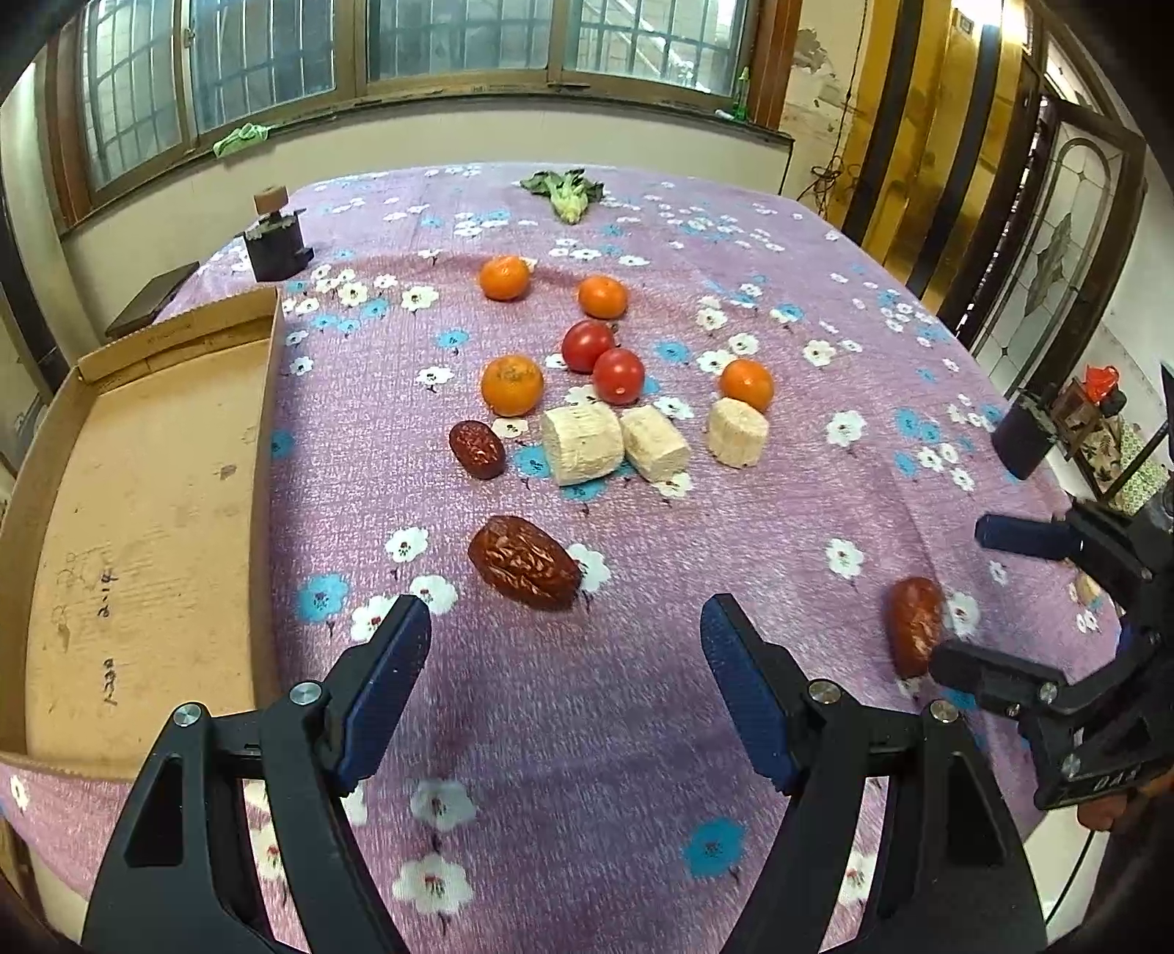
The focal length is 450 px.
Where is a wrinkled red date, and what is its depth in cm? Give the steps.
Pixel: (515, 558)
Edge pixels: (478, 531), (574, 599)
Span in the image = √((574 − 478)² + (599 − 531)²) = 118 px
Physical span ≈ 4.3 cm
Distance from the camera = focal length × physical span / span in the image = 450 × 4.3 / 118 = 16.4 cm
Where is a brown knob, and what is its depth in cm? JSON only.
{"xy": [275, 197], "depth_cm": 29.1}
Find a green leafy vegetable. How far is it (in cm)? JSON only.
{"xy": [569, 190], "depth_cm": 45.0}
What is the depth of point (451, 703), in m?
0.143
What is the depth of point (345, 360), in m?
0.262
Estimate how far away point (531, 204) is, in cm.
47.0
